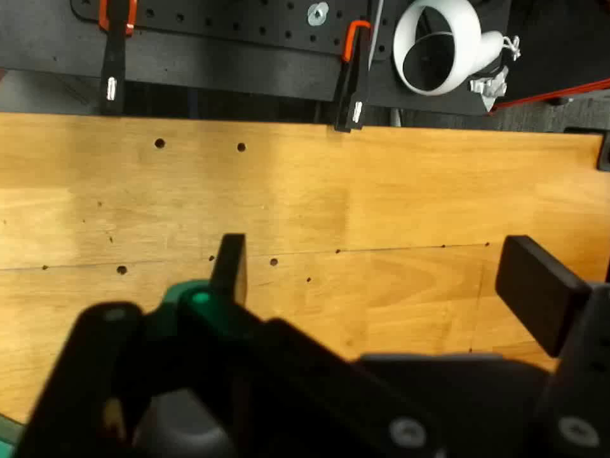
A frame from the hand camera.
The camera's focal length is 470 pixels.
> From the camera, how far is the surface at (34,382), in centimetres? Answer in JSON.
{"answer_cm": 48}
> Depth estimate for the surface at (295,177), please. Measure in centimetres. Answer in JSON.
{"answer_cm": 52}
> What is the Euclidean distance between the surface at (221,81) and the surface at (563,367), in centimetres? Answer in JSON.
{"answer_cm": 46}
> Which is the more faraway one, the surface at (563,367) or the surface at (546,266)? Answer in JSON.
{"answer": "surface at (546,266)"}
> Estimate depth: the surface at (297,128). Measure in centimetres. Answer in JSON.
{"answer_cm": 51}
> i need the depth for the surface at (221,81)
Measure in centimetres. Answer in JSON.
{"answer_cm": 48}
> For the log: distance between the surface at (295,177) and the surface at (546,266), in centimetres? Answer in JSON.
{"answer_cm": 40}
